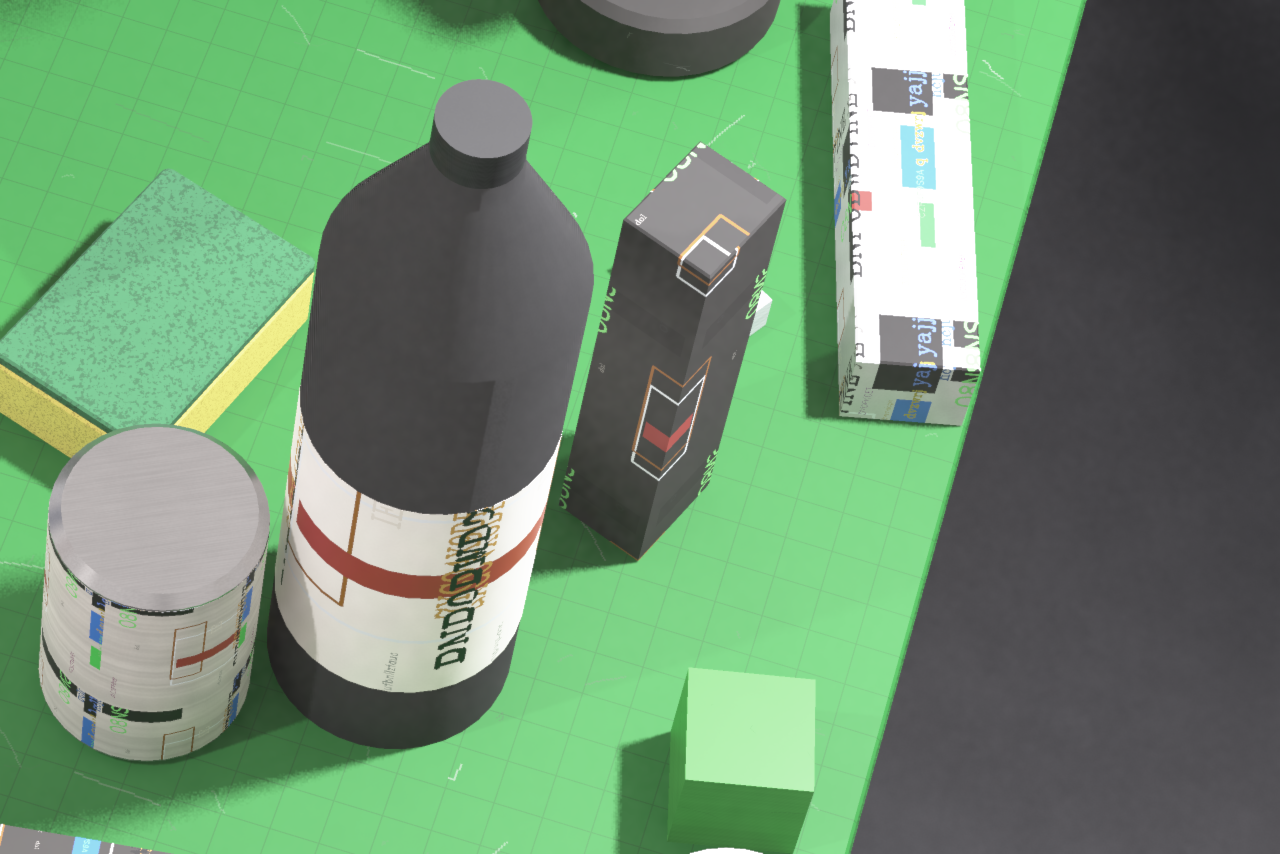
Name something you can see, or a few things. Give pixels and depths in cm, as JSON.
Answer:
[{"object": "cube", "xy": [741, 760], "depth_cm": 164.2}, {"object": "sponge", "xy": [155, 320], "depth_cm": 171.9}]

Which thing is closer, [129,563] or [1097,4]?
[129,563]

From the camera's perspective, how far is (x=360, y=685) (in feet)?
5.39

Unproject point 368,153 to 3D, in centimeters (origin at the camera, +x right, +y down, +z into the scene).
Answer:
(-10.4, -10.5, 182.0)

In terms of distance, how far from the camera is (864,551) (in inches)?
68.91

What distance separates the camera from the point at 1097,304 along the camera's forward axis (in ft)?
9.45

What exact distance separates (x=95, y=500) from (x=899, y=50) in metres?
0.41

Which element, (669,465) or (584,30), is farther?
(584,30)

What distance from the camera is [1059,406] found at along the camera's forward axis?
2.83 metres

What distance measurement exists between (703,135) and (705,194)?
24.5 centimetres

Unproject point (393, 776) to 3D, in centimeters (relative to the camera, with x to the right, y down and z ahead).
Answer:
(-8.7, 12.3, 167.1)

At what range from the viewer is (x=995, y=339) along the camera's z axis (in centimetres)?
285.6

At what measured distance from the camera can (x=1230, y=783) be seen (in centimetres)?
270.6

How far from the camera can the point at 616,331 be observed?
5.387 ft

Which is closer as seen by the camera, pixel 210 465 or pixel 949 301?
pixel 210 465

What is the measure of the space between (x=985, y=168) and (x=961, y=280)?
9.3 cm

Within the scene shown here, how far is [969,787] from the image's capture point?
8.798 feet

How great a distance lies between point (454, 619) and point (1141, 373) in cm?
130.3
